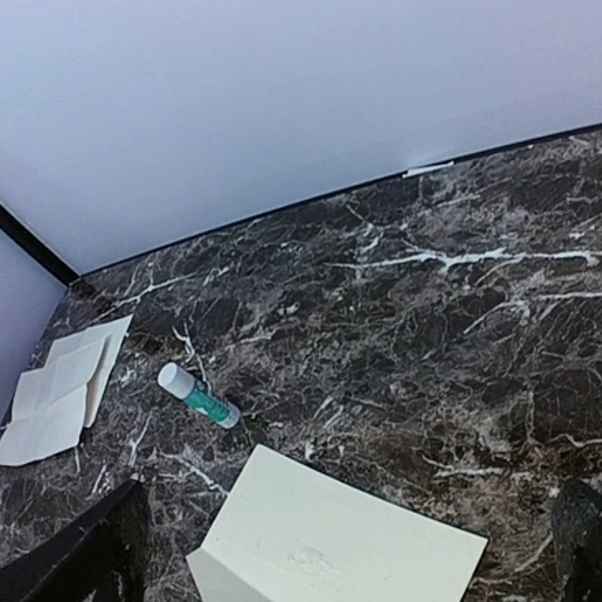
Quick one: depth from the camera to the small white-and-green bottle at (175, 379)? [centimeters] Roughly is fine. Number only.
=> 37
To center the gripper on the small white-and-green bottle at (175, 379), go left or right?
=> left
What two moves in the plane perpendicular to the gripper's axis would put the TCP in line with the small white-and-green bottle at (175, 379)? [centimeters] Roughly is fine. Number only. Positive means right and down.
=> [-15, 15]
